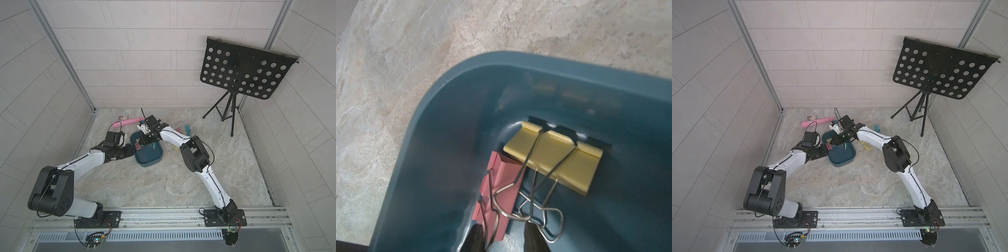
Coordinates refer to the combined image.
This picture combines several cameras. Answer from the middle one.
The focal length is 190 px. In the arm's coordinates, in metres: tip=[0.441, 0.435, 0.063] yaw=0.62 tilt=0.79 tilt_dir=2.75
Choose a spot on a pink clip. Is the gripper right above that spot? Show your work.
Pink clip: pixel (500, 188)
Spot straight below the gripper: (527, 216)
Gap right in the picture ~ -0.011 m
Gap up in the picture ~ 0.017 m
Picture right, in the arm's axes = (cos(yaw), sin(yaw)) = (cos(0.62), sin(0.62)) = (0.814, 0.581)
Picture up, in the arm's axes = (-sin(yaw), cos(yaw)) = (-0.581, 0.814)
Move = gap right * picture right + gap up * picture up = -0.011 * (0.814, 0.581) + 0.017 * (-0.581, 0.814) = (-0.019, 0.007) m
New position = tip + move = (0.441, 0.435) + (-0.019, 0.007) = (0.422, 0.442) m
Length of the move = sqrt((-0.019)**2 + 0.007**2) = 0.02025 m
Lined up (within 0.02 m)? 0.02025 >= 0.02, so no
